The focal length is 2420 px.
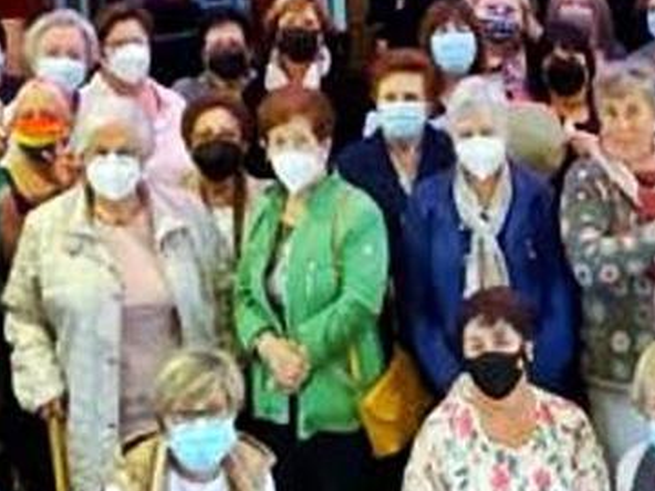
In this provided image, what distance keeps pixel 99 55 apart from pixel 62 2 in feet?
11.8

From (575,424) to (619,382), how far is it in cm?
46

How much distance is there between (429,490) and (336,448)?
0.64 metres

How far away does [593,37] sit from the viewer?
22.6ft

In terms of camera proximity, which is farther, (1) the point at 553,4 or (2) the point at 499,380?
(1) the point at 553,4

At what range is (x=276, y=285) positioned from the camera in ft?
17.9

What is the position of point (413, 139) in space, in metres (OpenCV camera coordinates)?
(0.20, -0.25, 5.66)

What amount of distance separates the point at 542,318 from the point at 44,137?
1.32m

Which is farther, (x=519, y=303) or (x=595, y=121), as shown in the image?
(x=595, y=121)

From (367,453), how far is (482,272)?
0.53 m

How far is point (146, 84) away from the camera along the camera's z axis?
22.0ft

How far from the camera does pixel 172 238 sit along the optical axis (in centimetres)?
543

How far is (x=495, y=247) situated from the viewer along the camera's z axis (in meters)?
5.39

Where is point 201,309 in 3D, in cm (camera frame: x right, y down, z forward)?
(-28, 14, 545)

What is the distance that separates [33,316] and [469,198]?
3.28 ft

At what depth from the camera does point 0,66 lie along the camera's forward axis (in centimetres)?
718

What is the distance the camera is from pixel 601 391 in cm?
542

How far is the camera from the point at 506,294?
4.88m

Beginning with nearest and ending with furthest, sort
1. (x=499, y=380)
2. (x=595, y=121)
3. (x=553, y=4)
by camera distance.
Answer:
(x=499, y=380) < (x=595, y=121) < (x=553, y=4)

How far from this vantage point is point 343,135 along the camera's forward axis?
7422mm

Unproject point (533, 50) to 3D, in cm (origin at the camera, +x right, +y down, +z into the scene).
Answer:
(59, -56, 690)

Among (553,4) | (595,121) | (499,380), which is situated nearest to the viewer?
(499,380)
